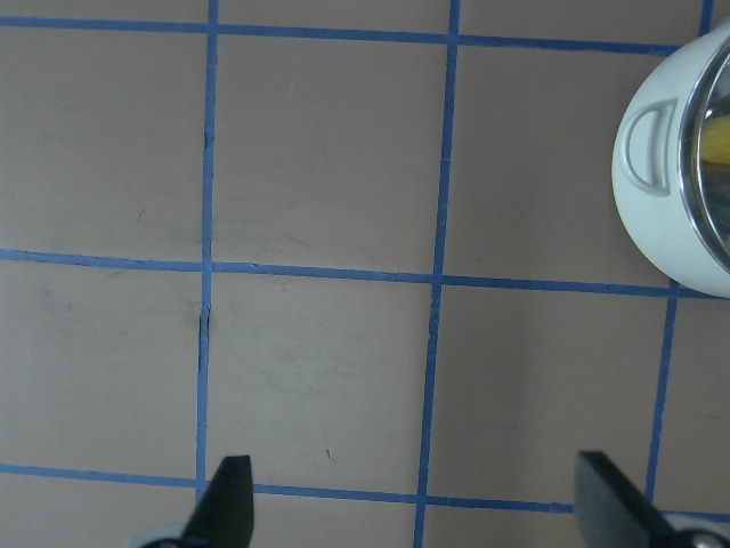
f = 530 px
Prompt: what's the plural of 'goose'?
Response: it's 'geese'

Prompt: I'd like the distance from the camera to the pot at pixel 655,195.
Response: About 42.1 cm

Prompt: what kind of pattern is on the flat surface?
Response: it has a grid of blue lines forming big squares.

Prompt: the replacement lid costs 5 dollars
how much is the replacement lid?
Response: the replacement lid is 5 dollars.

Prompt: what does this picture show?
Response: it's a top-down view of a brownish surface marked with blue lines, with part of a white pot with a clear lid at the right and dark gripper fingers at the bottom.

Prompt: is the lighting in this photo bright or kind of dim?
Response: it's kind of dim, with soft, fairly even light.

Prompt: Pixel 314,387 is less than 27 cm from camera, true?
Response: No

